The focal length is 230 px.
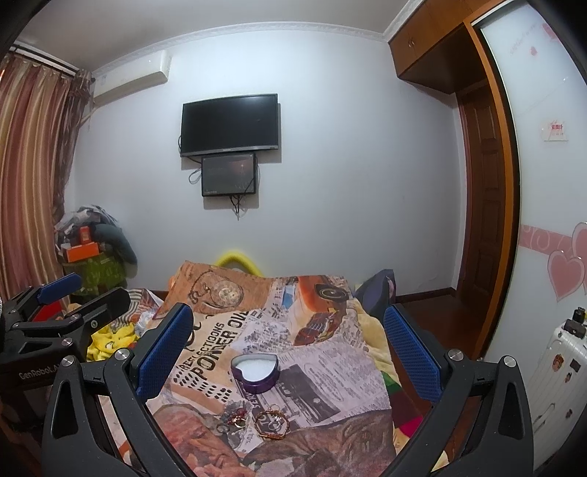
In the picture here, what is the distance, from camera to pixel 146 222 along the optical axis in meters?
1.56

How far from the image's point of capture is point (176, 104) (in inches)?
55.16

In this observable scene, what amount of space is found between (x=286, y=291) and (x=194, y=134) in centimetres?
126.6

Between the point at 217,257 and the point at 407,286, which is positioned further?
the point at 407,286

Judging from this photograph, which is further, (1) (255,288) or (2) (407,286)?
(2) (407,286)

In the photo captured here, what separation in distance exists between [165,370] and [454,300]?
7.845 ft

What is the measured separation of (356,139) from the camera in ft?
4.98

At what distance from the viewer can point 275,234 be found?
163.5 cm

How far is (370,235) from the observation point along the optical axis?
166.6 cm

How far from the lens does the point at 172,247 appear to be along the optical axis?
1617 millimetres

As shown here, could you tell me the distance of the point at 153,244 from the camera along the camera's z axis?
1.60 m

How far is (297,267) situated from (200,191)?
913 mm

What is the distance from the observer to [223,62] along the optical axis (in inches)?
53.08

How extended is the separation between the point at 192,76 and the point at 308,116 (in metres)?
1.02

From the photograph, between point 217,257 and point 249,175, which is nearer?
point 249,175

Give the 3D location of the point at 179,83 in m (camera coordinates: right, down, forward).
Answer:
(-0.875, -1.304, 1.360)

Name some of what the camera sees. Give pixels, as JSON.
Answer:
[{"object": "bracelet", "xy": [272, 425]}, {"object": "white suitcase", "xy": [558, 371]}]

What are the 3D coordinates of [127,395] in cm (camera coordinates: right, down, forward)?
(-5.0, 4.8, 4.6)
